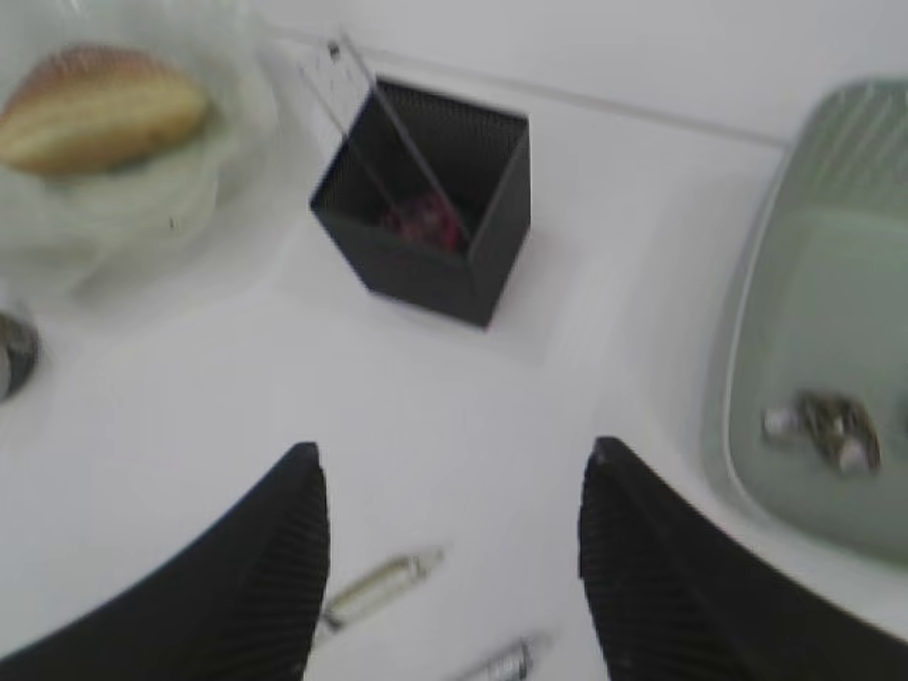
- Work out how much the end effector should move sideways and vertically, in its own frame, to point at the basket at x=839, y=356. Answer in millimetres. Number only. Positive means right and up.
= 191, -85
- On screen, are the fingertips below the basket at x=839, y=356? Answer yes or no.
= yes
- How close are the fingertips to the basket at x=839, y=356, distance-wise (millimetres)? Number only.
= 286
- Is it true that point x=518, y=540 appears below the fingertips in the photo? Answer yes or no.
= yes
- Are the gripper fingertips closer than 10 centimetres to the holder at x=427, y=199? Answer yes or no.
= no
